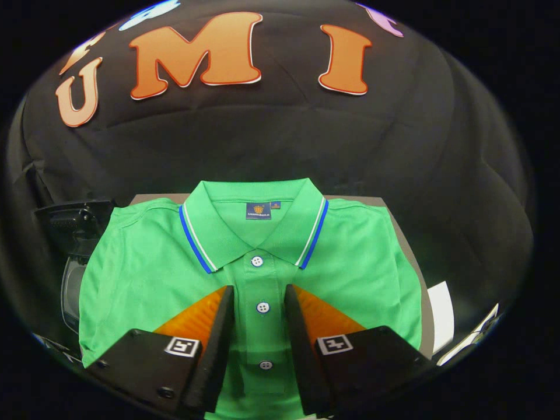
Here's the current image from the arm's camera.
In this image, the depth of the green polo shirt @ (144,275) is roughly 14.1 cm.
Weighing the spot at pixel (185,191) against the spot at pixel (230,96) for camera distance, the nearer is the spot at pixel (230,96).
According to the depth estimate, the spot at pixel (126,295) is 11.8 cm from the camera.
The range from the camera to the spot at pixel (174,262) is 15.9 cm.
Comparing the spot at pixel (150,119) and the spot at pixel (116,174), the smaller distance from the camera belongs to the spot at pixel (150,119).
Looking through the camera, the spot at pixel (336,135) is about 56.5 cm away.
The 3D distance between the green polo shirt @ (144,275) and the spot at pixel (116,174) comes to 68.7 cm.
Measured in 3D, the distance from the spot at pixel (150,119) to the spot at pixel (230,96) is 26.7 cm.
